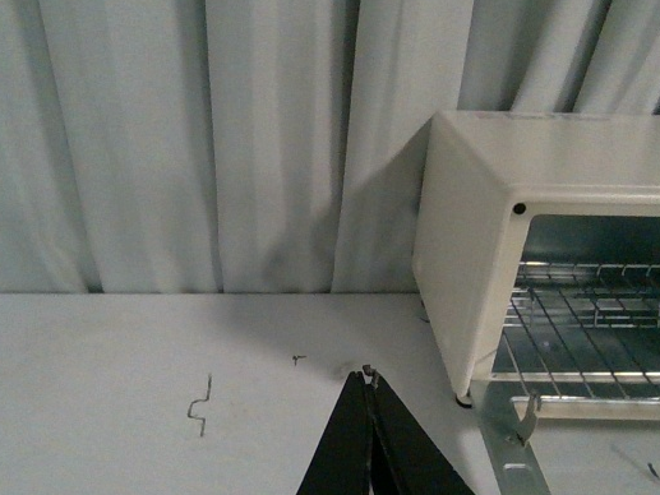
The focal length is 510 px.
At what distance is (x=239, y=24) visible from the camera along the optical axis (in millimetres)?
412

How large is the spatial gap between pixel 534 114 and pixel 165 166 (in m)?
0.344

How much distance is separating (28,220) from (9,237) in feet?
0.115

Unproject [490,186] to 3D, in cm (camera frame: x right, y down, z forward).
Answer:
(10.4, -3.9, 33.5)

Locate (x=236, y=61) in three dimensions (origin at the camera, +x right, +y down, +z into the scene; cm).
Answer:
(-7.8, -15.4, 42.6)

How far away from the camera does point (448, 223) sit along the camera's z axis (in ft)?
1.374

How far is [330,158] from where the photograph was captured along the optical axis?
0.489m

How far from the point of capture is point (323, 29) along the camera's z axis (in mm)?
430

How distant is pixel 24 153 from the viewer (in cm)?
45.8

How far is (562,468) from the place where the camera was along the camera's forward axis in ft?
1.203

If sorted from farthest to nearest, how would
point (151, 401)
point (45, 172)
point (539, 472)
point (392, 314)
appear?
point (392, 314), point (45, 172), point (151, 401), point (539, 472)

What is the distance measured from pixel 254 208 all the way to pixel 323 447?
443mm

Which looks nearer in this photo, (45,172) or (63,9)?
(63,9)

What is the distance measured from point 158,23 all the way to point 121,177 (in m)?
0.145

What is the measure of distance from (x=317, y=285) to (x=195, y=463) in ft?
0.806

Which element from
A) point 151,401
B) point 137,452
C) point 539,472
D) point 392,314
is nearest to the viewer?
point 539,472

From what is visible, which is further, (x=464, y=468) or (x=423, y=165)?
(x=423, y=165)

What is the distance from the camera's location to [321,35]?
0.432m

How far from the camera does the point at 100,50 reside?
0.417 m

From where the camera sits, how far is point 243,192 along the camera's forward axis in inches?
19.42

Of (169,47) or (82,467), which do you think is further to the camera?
(169,47)

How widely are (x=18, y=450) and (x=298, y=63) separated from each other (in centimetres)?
38.3

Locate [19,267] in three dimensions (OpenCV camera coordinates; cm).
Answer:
(-32.9, 2.1, 52.3)
